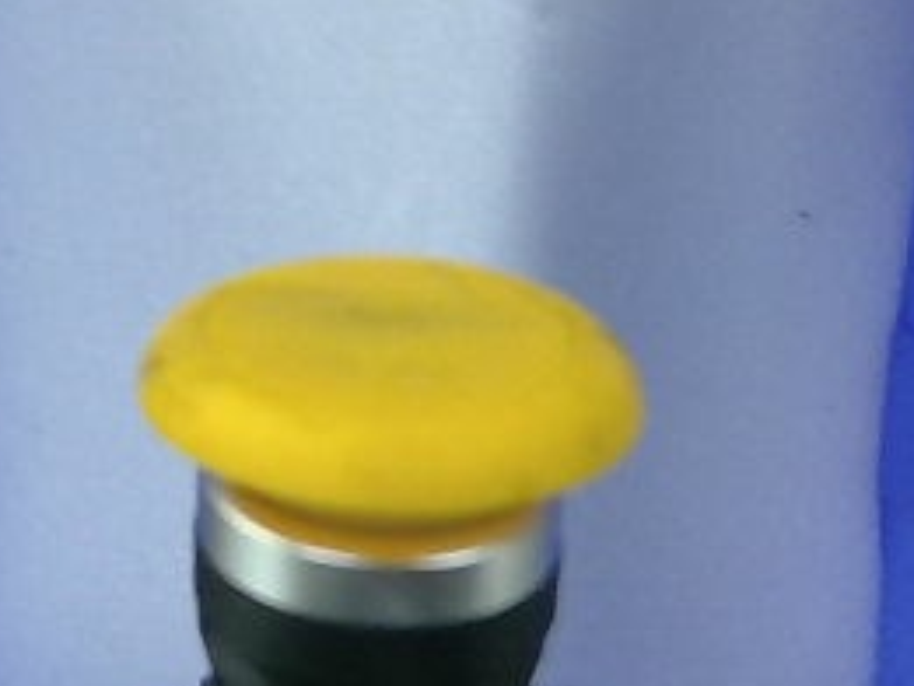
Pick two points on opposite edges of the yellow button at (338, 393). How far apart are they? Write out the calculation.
True size ≈ 4.2 cm
Edge pixels: (141, 393), (639, 393)
Apparent size = 639 − 141 = 498 px
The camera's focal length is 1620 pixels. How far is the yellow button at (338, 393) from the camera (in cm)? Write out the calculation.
Depth = focal length × true size ÷ apparent size = 1620 × 4.2 ÷ 498 = 13.7 cm
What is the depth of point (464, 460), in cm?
12.6
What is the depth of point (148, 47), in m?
0.301
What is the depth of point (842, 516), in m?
0.327
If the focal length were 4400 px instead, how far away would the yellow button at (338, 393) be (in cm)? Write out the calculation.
Depth = focal length × true size ÷ apparent size = 4400 × 4.2 ÷ 498 = 37.1 cm
